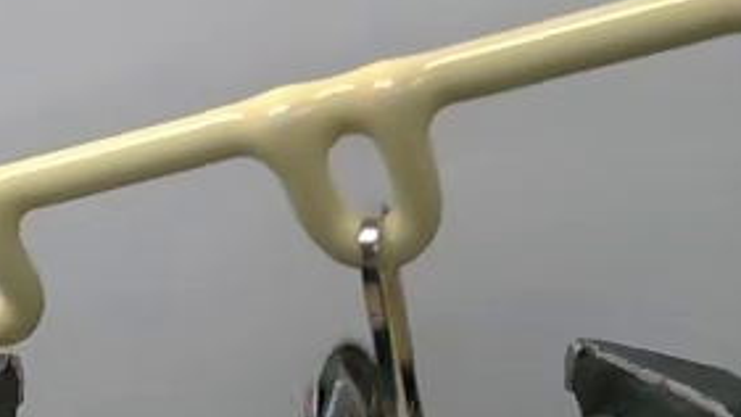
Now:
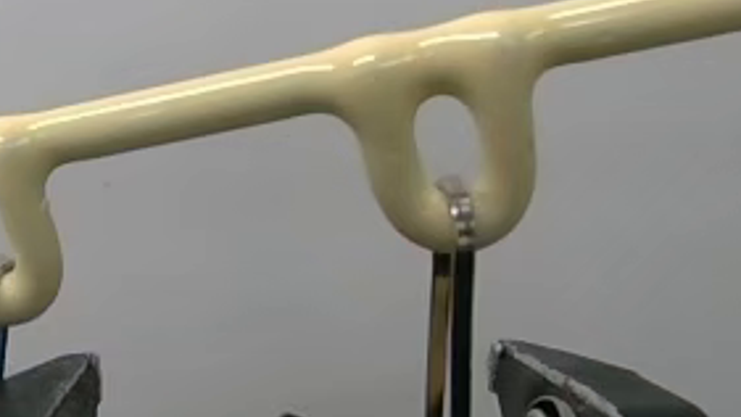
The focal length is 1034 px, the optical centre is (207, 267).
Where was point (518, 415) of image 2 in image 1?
on the gripper
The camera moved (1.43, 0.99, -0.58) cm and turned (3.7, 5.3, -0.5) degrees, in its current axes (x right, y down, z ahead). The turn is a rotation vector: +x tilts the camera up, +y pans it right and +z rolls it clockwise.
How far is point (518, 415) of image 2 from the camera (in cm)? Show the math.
In image 1: it moves with the camera, so can't triangulate
Depth by eye ≈ 9.6 cm
